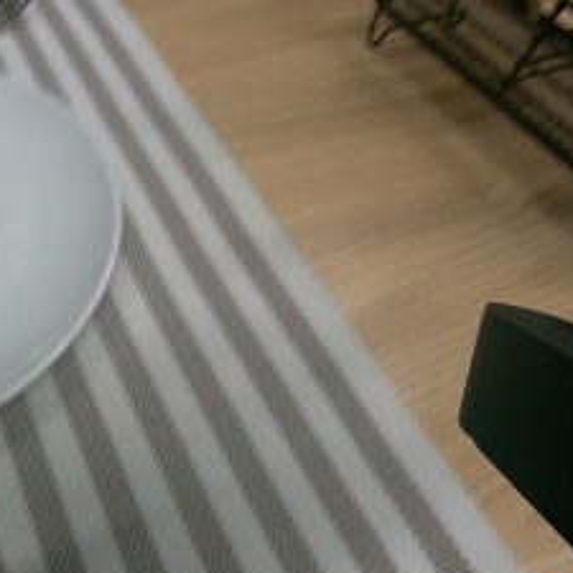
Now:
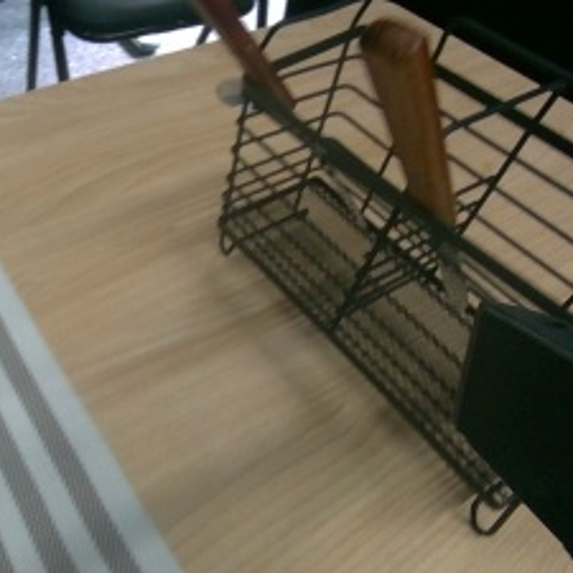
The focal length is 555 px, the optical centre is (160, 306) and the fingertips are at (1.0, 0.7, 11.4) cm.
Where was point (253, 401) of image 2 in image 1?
[401, 168]
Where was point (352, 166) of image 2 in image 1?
out of view
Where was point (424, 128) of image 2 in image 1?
out of view
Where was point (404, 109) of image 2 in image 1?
out of view
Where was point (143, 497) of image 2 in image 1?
[289, 230]
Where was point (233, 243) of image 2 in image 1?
[389, 26]
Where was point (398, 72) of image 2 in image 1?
out of view
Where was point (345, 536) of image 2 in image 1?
[494, 290]
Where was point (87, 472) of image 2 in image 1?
[232, 203]
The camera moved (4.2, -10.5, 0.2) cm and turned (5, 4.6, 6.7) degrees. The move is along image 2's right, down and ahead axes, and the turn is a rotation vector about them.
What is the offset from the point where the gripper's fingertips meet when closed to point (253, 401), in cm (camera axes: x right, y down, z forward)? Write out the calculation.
In image 1: (401, 168)
Lens distortion: small
Corrected for the turn = (401, 168) rotated by (-5, -4.6, -6.7) degrees = (332, 198)
Parallax in y = 198 − 401 = -203 px
Pixels from centre = 198 − 306 = -108 px
Depth = (focal length × move down − pixels from centre × move ahead) ÷ parallax = (555 × (-10.5) − (-108) × 0.2) ÷ (-203) = (-5827.5 − (-21.6)) ÷ (-203) = -5805.9 ÷ (-203) = 28.6 cm
Right of the camera = (x − centre x) × depth ÷ focal length = (253 − 160) × 28.6 ÷ 555 = 4.8 cm
Down from the camera = (y − centre y) × depth ÷ focal length = (401 − 306) × 28.6 ÷ 555 = 4.9 cm
Offset = (right, down, depth) − fingertips = (4.8, 4.9, 28.6) − (1.0, 0.7, 11.4) = (3.8, 4.2, 17.2) cm
Between the fingers? no
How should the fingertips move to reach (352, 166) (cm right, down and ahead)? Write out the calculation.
In image 1: out of view, so can't triangulate
Depth by eye ≈ 21.1 cm
Right of the camera = (x − centre x) × depth ÷ focal length = (352 − 160) × 21.1 ÷ 555 = 7.3 cm
Down from the camera = (y − centre y) × depth ÷ focal length = (166 − 306) × 21.1 ÷ 555 = -5.3 cm
Offset = (right, down, depth) − fingertips = (7.3, -5.3, 21.1) − (1.0, 0.7, 11.4) = (6.3, -6.0, 9.7) cm
Between the fingers? no
